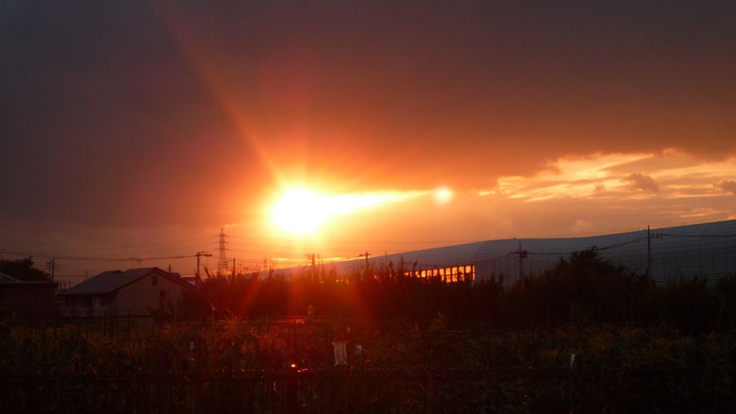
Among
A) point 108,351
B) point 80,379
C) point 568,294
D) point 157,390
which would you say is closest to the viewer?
point 80,379

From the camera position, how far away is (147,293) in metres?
50.4

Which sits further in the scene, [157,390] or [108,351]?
[108,351]

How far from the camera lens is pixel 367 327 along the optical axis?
40.6 ft

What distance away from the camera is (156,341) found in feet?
20.4

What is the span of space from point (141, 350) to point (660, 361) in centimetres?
583

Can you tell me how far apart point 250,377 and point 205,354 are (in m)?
3.16

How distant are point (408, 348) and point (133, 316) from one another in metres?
5.99

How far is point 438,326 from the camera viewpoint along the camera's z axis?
9055mm

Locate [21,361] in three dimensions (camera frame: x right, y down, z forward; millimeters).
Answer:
(-3968, 1776, 6672)

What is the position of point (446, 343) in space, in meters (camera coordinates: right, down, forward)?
(1.19, 2.06, 8.80)

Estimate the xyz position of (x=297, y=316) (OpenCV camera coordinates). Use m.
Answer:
(-2.44, 3.80, 20.27)

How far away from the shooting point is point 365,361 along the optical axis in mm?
8227

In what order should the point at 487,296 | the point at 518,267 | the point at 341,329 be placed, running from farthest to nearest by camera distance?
1. the point at 518,267
2. the point at 487,296
3. the point at 341,329

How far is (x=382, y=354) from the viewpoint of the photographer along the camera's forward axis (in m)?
8.91

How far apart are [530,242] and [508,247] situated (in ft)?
7.05

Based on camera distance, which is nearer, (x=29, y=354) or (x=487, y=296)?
(x=29, y=354)

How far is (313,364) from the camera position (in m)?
8.23

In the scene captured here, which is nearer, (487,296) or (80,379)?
(80,379)

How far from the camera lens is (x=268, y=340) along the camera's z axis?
7254mm

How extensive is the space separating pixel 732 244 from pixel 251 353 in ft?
130

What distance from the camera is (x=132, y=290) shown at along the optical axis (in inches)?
1956

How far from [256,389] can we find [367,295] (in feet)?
43.8
